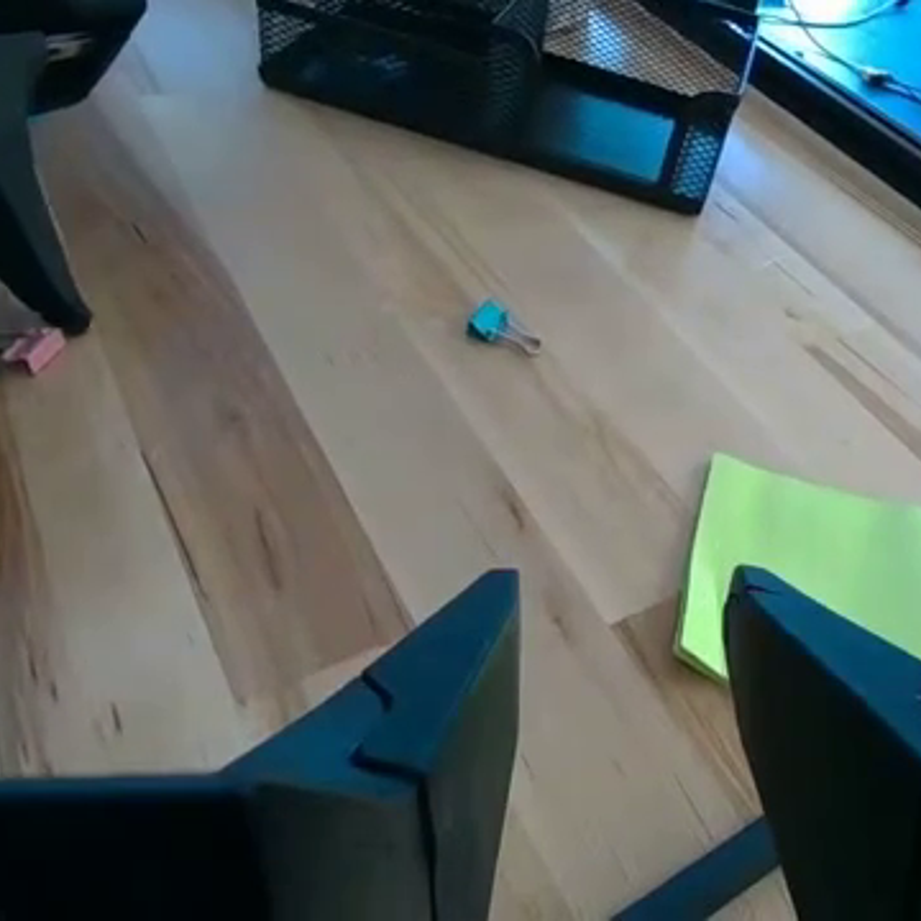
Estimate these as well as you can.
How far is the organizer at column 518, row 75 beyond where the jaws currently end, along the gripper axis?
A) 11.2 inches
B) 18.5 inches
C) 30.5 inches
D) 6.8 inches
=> A
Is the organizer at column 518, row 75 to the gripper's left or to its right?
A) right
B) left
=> B
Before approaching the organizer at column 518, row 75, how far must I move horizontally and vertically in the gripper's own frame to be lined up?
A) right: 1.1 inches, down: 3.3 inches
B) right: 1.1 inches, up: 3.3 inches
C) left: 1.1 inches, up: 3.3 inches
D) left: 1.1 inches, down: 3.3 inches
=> C
